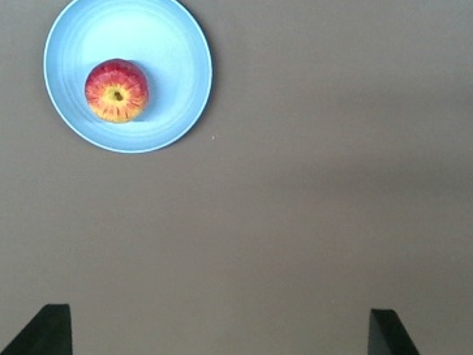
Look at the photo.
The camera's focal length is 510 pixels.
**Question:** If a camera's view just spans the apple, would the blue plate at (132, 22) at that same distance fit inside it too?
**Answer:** no

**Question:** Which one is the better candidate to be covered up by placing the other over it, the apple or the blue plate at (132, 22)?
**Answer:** the apple

